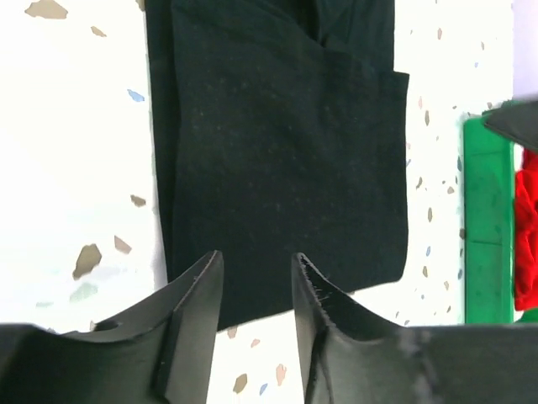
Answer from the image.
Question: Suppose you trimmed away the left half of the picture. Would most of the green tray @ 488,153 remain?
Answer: yes

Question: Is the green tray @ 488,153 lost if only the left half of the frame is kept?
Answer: yes

